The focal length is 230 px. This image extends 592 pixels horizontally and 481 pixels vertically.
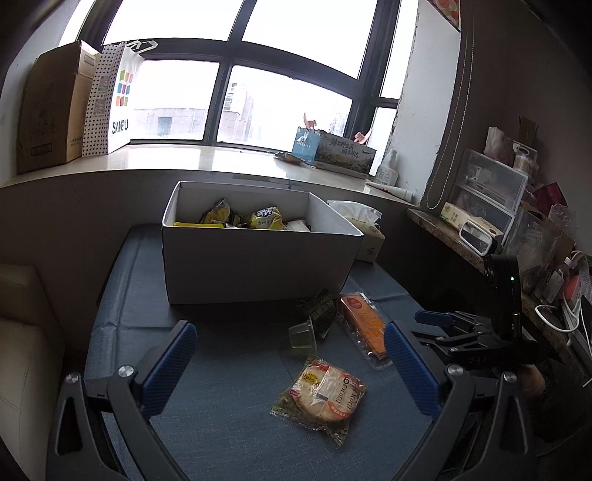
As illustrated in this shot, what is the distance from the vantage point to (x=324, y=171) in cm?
83.2

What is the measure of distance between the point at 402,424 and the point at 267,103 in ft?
3.891

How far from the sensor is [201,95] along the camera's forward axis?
0.760m

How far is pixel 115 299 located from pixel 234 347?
0.191 m

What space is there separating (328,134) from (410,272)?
71.7 cm

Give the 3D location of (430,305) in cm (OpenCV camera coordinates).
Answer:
(90.6, 32.0, 126.1)

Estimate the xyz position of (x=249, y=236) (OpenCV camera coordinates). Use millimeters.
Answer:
(-51, -24, 270)

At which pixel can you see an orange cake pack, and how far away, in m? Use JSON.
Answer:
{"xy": [364, 329], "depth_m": 0.316}

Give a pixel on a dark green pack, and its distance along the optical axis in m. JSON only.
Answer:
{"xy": [320, 309], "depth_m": 0.313}

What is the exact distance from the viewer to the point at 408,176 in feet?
2.642

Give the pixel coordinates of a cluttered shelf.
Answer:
(518,222)

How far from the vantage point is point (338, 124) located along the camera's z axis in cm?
107.4

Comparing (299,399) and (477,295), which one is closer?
(299,399)

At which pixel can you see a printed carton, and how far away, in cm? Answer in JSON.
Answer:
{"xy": [333, 150], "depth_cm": 84.7}

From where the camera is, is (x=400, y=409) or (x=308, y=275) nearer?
(x=400, y=409)

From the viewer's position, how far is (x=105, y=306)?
0.236m

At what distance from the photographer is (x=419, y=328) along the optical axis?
1.184 ft

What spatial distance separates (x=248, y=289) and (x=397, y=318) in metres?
0.271

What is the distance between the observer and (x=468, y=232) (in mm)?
568

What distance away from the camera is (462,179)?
0.735 metres

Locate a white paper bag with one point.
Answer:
[115, 100]

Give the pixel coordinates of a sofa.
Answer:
(22, 332)
